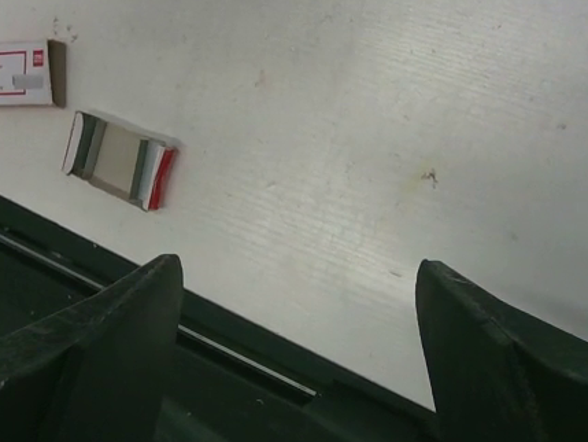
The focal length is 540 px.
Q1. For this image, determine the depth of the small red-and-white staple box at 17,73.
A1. 13.0 inches

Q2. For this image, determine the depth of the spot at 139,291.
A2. 4.5 inches

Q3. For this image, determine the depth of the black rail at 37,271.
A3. 14.1 inches

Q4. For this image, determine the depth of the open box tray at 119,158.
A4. 12.5 inches

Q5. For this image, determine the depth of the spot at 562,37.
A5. 8.8 inches

